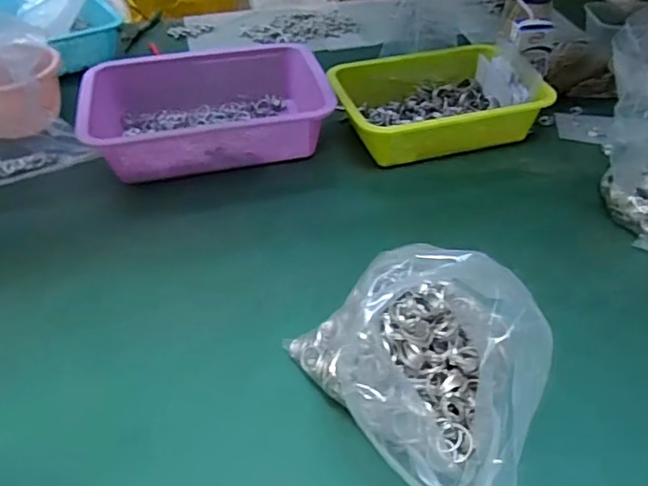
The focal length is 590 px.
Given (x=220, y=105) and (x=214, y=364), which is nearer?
(x=214, y=364)

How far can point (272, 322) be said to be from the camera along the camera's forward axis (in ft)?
1.88

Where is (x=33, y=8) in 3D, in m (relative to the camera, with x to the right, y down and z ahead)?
(-0.496, -0.402, 1.048)

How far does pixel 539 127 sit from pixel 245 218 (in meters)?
0.45

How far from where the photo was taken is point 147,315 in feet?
1.94

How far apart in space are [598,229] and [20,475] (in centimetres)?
60.2

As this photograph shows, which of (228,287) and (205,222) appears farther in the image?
(205,222)

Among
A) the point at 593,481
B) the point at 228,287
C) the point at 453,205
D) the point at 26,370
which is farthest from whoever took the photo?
the point at 453,205

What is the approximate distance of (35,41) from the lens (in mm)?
747

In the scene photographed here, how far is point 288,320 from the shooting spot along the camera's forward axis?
57.2 cm

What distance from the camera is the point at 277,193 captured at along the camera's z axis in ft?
2.38

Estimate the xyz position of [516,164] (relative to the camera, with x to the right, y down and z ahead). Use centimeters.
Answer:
(24.5, -10.0, 73.4)

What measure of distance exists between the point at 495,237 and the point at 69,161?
0.55m

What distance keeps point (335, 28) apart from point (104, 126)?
49.5cm

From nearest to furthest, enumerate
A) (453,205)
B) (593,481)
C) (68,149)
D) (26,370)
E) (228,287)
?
(593,481)
(26,370)
(228,287)
(453,205)
(68,149)

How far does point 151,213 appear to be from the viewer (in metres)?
0.71

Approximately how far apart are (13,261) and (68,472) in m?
0.27

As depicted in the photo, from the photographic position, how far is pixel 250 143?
0.75 metres

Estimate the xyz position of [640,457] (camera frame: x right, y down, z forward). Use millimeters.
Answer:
(265, 180, 477)

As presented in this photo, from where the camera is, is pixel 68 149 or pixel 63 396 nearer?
pixel 63 396

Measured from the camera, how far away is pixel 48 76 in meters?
0.83

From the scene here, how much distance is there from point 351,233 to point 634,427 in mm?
332

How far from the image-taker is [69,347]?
1.853ft
